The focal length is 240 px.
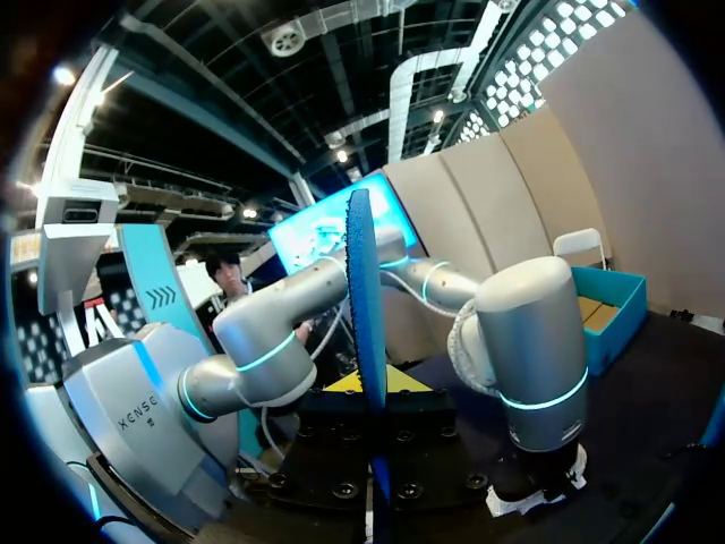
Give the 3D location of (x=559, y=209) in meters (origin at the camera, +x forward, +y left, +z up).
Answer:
(1.791, -1.781, 0.687)

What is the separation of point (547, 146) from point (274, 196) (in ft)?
19.308

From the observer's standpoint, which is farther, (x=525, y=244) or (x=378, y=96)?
(x=378, y=96)

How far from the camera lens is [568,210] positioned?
1.671m

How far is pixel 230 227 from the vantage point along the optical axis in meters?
5.310

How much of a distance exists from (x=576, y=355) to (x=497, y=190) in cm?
243.1

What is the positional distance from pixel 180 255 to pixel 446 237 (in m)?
6.363

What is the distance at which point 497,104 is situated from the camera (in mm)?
3744

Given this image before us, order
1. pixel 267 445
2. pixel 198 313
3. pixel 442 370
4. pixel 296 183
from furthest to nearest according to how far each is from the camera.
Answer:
pixel 296 183 > pixel 198 313 > pixel 267 445 > pixel 442 370

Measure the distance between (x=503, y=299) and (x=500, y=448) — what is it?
491 millimetres

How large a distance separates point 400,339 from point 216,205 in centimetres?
506.0

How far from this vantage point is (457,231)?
2.080m

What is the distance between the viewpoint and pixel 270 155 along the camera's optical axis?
423.4 cm

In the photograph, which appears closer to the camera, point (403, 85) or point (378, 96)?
point (403, 85)

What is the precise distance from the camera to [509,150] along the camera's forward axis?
2043 mm

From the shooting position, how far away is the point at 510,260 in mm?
2195

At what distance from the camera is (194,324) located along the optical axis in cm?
189.1

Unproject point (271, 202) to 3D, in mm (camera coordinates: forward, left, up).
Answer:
(5626, 2834, 2015)

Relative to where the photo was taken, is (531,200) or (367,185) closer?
(367,185)

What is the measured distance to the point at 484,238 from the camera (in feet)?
7.117

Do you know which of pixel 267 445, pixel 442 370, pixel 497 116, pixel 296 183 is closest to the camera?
pixel 442 370

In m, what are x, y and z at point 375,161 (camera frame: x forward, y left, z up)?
(6.283, 0.092, 3.364)

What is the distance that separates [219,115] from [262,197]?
290.9 centimetres
